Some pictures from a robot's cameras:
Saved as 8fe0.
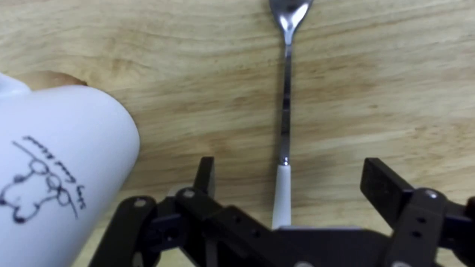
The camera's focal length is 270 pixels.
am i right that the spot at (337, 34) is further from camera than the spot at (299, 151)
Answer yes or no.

No

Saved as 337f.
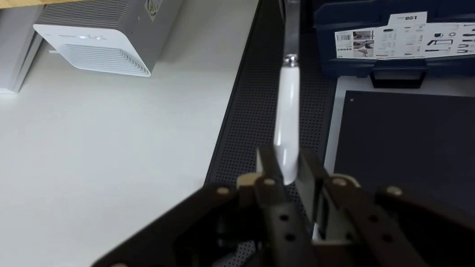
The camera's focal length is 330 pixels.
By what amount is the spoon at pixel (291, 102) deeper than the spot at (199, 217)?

~59 mm

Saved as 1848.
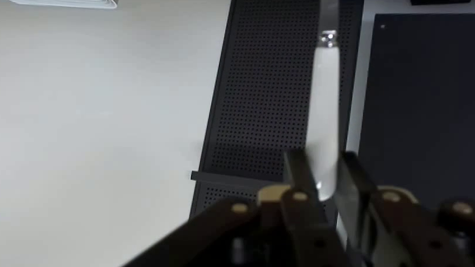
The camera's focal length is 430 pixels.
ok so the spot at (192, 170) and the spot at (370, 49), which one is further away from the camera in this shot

The spot at (192, 170)

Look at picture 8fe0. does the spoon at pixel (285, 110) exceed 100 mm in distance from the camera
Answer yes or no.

Yes

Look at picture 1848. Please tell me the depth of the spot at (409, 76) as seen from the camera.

~828 mm

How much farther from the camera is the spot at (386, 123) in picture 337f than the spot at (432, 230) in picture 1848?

726 mm

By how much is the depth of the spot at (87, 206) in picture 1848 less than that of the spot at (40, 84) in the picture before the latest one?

326 mm

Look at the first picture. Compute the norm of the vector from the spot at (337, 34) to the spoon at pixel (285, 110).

~51 mm

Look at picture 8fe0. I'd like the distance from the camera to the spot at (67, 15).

~151 mm

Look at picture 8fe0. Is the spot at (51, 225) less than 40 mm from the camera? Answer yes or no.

No

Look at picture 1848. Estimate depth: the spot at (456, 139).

~771 mm

